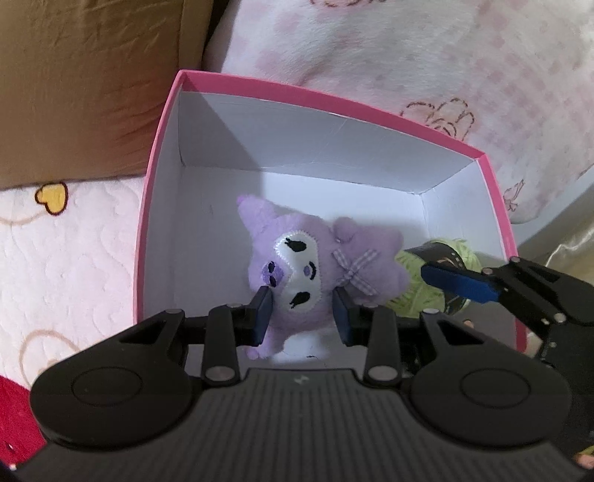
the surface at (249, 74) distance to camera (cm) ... 16.5
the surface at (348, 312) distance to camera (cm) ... 10.8
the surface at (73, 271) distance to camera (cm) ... 16.2
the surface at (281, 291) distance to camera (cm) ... 14.2
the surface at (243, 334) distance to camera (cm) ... 9.7
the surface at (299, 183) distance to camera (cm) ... 26.4
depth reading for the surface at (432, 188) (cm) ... 30.5
